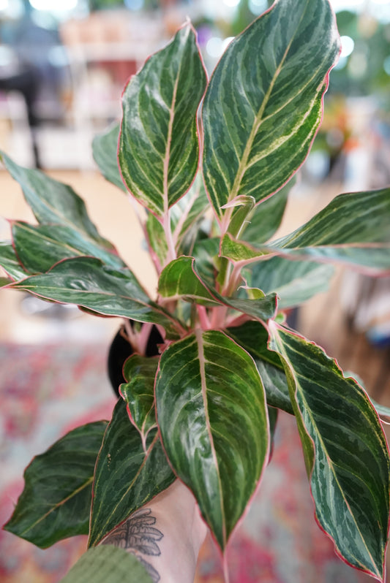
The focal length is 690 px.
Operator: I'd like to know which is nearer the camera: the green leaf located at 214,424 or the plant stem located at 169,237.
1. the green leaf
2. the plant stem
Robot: 1.
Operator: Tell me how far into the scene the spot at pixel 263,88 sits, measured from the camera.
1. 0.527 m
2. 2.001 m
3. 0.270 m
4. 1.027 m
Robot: 1.
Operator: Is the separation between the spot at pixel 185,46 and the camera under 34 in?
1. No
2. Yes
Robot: 2.
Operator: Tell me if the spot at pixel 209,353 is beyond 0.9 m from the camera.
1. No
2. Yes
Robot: 1.
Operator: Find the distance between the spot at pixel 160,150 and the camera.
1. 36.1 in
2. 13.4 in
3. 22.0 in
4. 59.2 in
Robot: 3.
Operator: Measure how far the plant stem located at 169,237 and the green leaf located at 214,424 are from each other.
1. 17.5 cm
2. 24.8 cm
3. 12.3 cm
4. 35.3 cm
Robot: 1.
